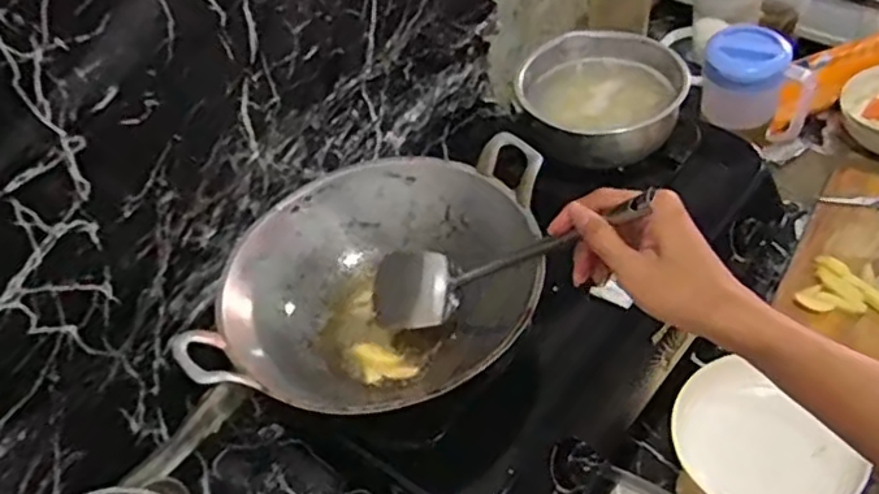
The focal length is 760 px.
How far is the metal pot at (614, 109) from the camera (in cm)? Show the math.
Opposite edges: (514, 85), (692, 85)
Real size ≈ 20.6 cm
Apparent size = 692 − 514 = 178 px
Distance = focal length × real size ÷ apparent size = 760 × 20.6 ÷ 178 = 88.0 cm
